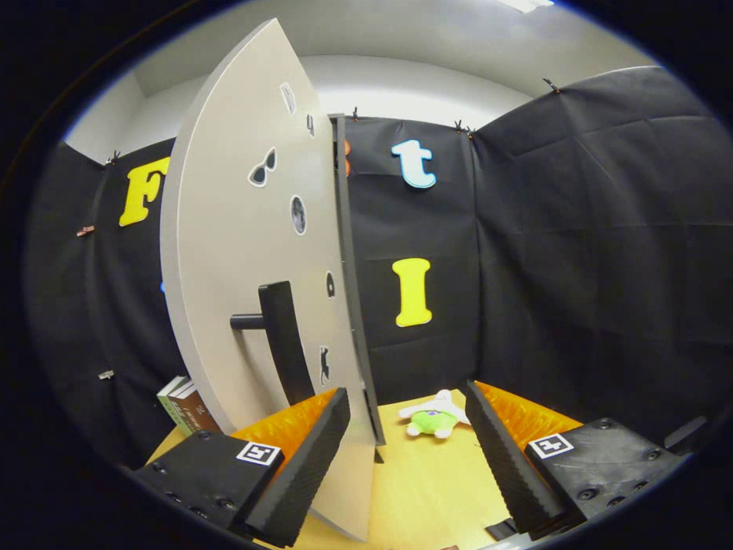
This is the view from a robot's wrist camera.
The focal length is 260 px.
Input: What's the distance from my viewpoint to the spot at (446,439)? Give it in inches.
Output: 22.5 inches
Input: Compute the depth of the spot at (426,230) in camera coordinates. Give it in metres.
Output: 1.029 metres
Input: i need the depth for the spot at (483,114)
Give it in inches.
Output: 42.9 inches
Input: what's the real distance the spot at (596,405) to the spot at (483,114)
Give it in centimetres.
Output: 168.5 centimetres
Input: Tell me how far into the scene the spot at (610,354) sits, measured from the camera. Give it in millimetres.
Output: 475 millimetres
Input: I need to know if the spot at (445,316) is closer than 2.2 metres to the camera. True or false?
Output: true
